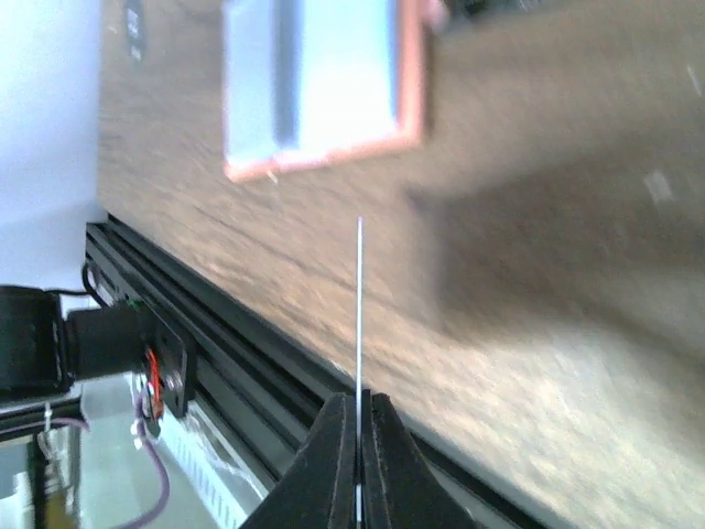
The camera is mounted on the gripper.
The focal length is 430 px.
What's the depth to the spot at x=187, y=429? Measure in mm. 340 mm
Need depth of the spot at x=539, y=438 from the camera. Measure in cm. 13.7 cm
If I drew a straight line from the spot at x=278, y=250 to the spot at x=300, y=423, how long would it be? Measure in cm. 9.6 cm
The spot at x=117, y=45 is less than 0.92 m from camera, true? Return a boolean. true
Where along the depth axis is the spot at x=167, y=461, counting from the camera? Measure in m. 0.380 m
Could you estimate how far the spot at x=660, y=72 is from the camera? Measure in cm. 11.0 cm
